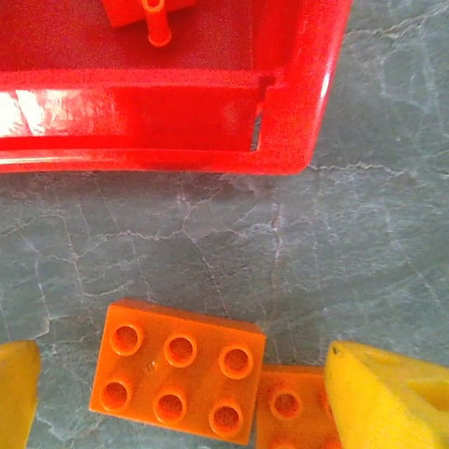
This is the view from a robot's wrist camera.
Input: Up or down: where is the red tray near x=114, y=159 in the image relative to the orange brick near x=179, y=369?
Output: up
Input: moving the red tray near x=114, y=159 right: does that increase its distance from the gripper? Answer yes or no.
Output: no
